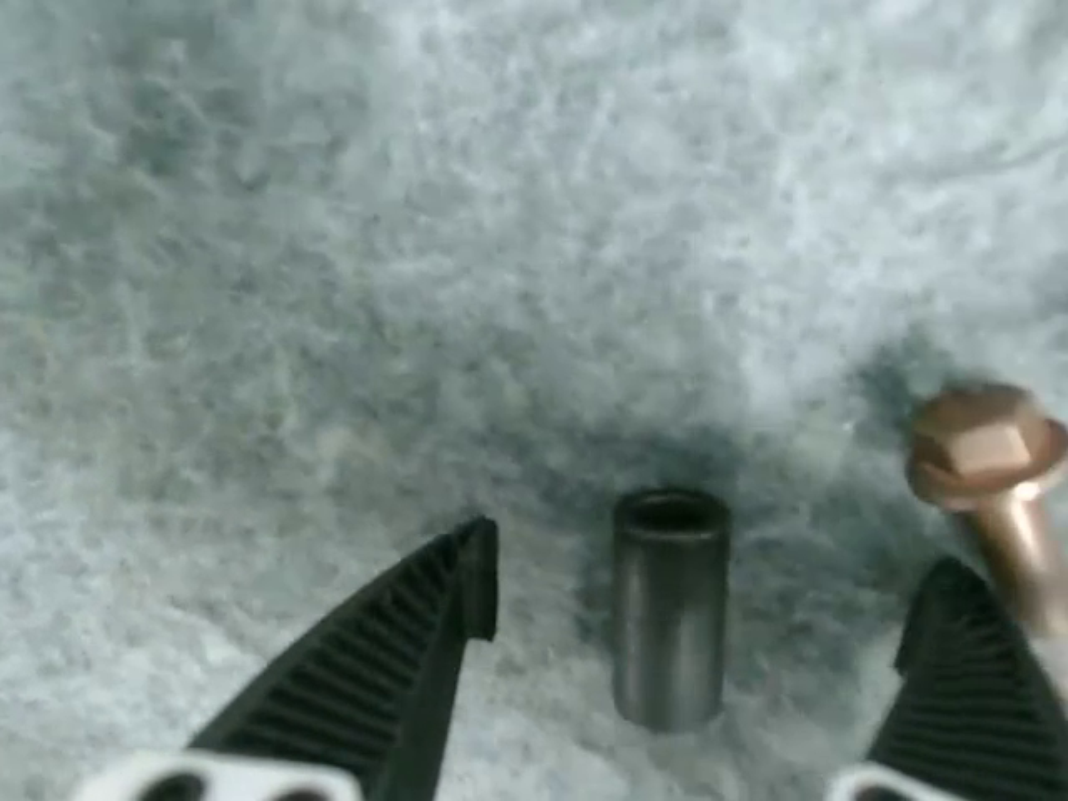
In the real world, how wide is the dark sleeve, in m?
0.017 meters
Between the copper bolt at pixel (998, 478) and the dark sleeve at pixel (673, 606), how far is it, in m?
0.048 meters
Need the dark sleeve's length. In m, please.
0.039 meters
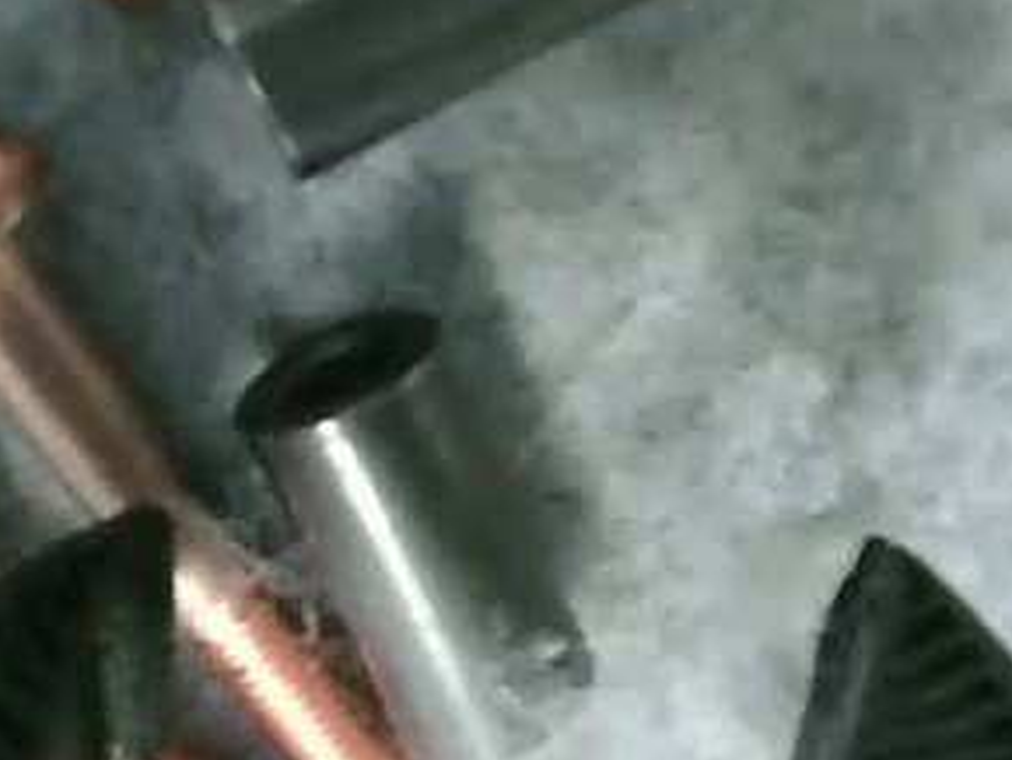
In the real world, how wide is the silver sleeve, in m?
0.019 meters
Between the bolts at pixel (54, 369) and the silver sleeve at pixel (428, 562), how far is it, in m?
0.032 meters
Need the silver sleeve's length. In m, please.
0.038 meters
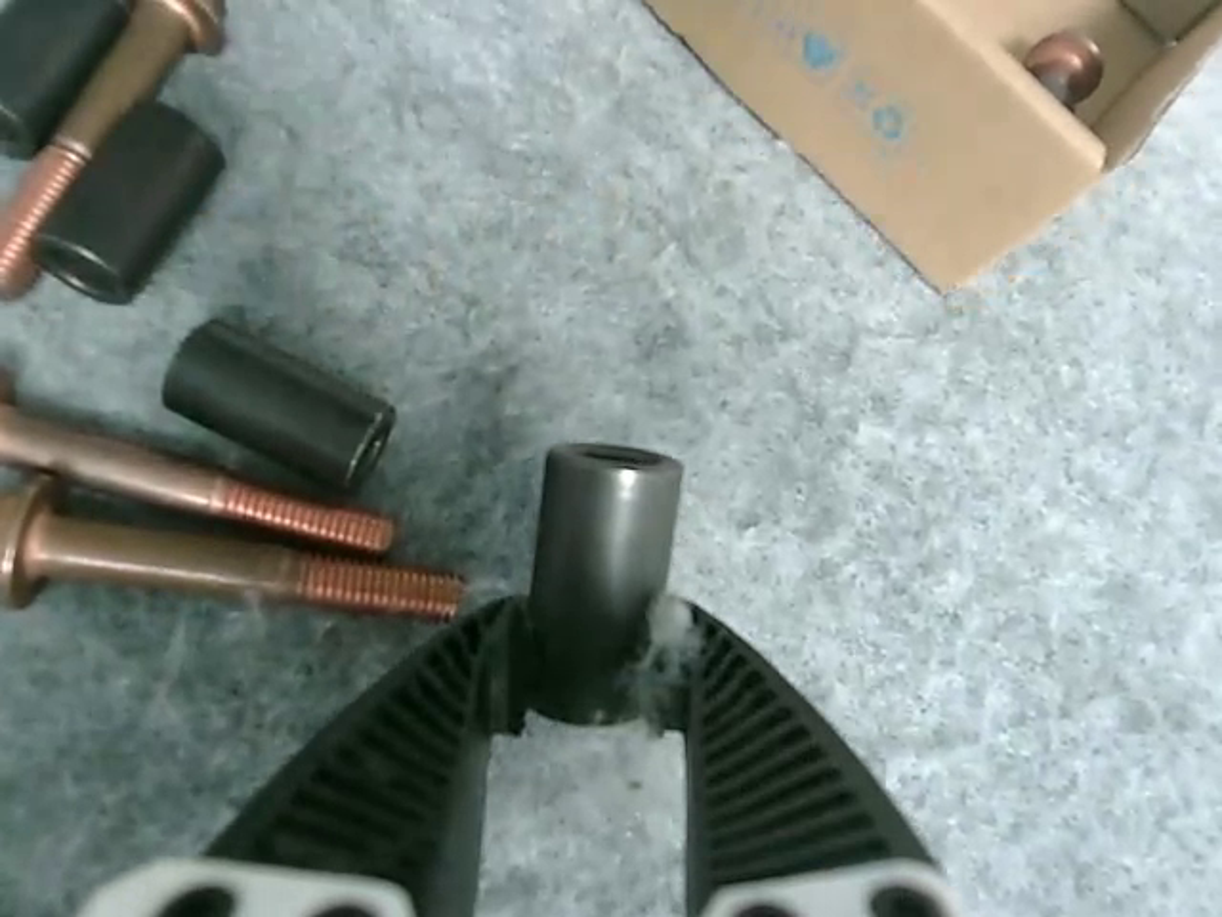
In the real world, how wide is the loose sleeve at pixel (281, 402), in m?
0.017 meters
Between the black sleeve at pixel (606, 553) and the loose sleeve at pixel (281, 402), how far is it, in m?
0.064 meters
